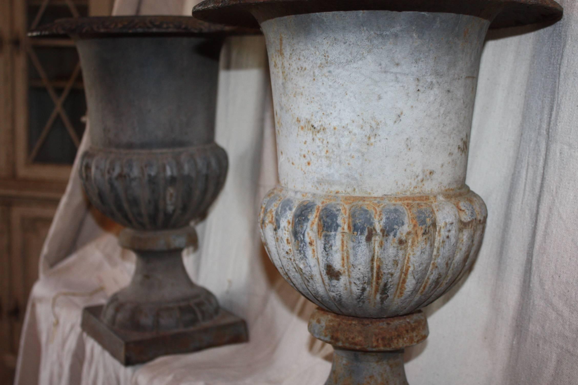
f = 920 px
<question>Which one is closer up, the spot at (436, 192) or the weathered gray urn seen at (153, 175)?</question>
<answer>The spot at (436, 192).</answer>
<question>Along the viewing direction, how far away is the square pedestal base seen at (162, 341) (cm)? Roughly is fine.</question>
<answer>I'd say 153 centimetres.</answer>
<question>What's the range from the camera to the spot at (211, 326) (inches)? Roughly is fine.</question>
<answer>Roughly 62 inches.</answer>
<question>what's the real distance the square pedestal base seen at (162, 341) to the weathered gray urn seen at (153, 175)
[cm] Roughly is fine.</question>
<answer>Looks like 28 centimetres.</answer>
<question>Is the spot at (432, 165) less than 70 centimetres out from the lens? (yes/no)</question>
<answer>no</answer>
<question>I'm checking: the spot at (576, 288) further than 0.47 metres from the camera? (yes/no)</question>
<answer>yes</answer>
